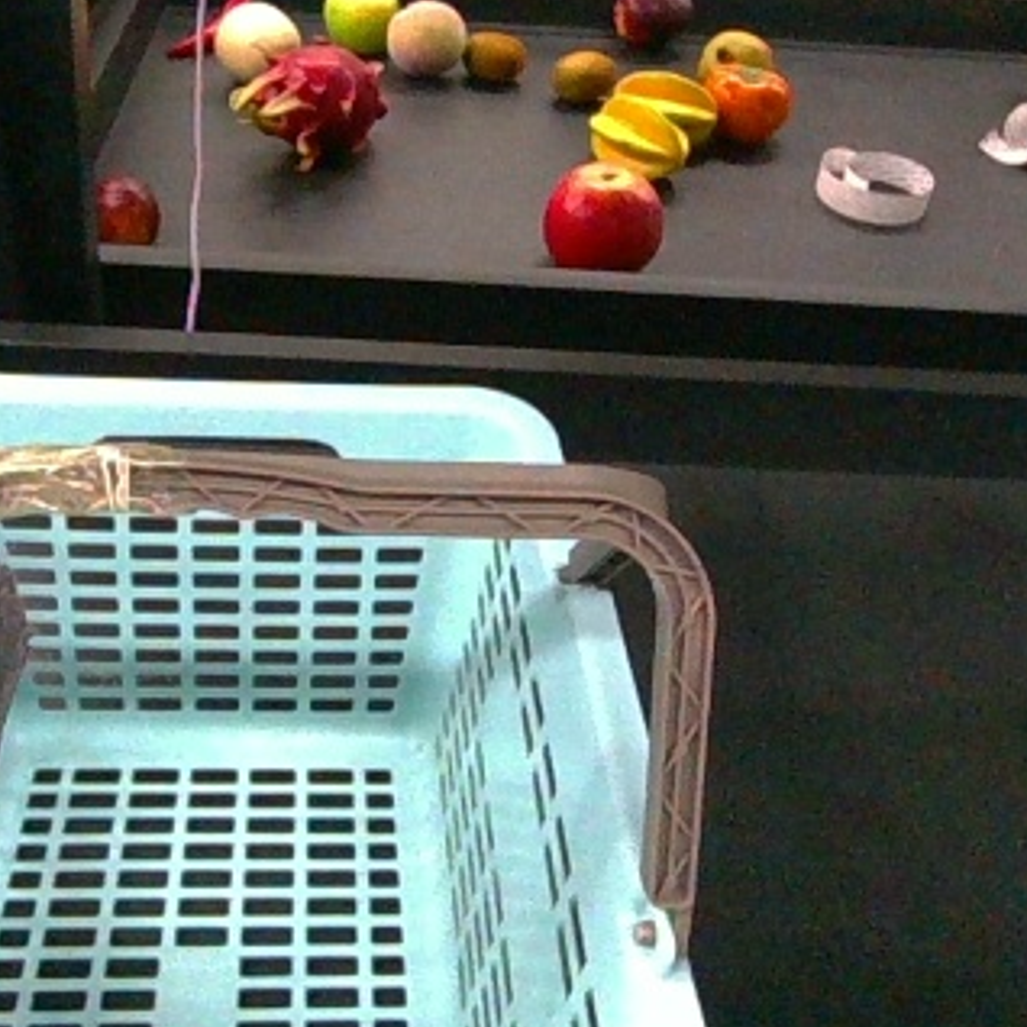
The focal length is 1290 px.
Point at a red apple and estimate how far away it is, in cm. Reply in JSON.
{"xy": [605, 217], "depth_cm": 104.3}
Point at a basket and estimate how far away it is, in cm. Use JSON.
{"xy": [331, 847], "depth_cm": 59.8}
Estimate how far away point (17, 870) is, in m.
0.574
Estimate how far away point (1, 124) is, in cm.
77.5
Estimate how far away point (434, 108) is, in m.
1.376
